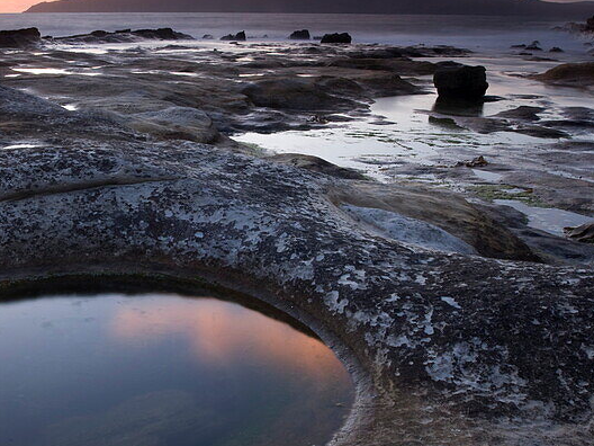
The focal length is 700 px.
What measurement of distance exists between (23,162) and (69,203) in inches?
84.4

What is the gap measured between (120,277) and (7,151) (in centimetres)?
611

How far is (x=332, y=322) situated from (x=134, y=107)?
1069 inches

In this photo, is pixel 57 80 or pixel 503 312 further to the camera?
pixel 57 80

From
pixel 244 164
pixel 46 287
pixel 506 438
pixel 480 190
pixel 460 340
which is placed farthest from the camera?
pixel 480 190

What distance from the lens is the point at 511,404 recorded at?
987 cm

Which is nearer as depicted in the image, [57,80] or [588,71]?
[57,80]

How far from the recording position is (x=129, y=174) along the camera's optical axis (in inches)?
663

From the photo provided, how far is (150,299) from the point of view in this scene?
13.5 metres

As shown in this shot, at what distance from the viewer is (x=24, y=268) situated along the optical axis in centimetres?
1434

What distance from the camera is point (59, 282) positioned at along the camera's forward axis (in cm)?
1398

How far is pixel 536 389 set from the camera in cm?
1011

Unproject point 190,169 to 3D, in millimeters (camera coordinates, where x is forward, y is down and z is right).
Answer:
(17704, -1376, -2744)

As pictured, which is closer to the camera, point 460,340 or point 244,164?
point 460,340

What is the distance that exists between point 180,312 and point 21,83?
3915 cm

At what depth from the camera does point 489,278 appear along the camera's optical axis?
12.3m

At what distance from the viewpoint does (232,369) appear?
11.1 metres

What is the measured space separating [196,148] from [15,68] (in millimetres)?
47206

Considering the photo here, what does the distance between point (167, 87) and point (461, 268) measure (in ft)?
123

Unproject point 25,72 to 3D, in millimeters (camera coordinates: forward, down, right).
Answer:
(55522, -12607, -22637)

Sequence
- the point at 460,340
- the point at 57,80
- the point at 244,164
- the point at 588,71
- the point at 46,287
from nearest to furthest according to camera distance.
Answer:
the point at 460,340
the point at 46,287
the point at 244,164
the point at 57,80
the point at 588,71

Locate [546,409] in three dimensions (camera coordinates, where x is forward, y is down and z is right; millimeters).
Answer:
(9766, 2441, 3198)

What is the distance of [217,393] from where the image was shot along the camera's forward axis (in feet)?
34.0
